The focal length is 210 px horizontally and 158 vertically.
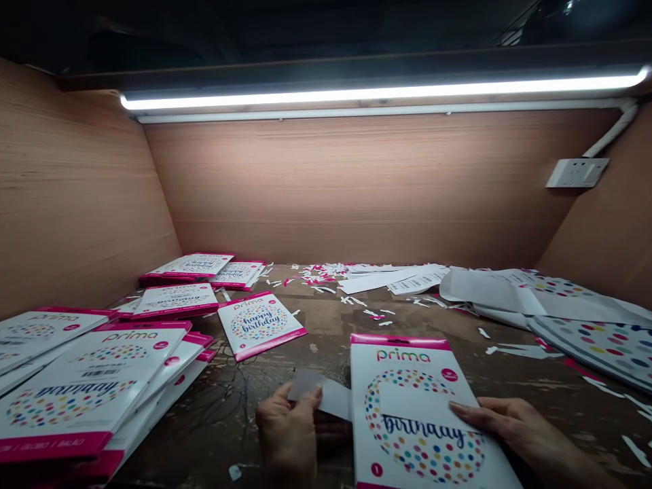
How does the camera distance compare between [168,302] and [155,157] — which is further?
[155,157]

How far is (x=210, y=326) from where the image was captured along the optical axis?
0.426 metres

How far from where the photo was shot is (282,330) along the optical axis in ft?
1.375

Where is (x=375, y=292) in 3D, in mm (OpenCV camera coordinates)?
(127, 170, 583)

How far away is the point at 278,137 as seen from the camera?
55.4 cm

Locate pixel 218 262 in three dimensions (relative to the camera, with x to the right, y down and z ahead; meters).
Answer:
(-0.332, 0.075, 0.628)

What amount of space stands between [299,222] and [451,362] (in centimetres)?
54.9

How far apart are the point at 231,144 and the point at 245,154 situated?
0.048 metres

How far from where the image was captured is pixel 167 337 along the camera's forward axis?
30.4 cm

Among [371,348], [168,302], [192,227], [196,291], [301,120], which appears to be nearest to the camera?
[371,348]

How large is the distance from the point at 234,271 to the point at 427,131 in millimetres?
726

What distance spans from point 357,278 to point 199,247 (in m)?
0.561

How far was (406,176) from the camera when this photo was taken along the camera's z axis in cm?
61.2

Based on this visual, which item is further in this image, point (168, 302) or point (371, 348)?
point (168, 302)

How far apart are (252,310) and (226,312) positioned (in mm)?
57

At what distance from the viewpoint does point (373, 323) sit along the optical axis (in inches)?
18.08

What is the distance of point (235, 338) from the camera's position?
392 millimetres

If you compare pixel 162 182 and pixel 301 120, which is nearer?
pixel 301 120

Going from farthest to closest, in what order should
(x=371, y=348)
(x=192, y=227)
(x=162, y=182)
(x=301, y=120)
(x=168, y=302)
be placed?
(x=192, y=227) → (x=162, y=182) → (x=301, y=120) → (x=168, y=302) → (x=371, y=348)

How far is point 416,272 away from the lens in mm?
678

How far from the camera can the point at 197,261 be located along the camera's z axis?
24.69 inches

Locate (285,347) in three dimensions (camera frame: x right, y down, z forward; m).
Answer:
(-0.075, 0.248, 0.383)

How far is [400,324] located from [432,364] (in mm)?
158
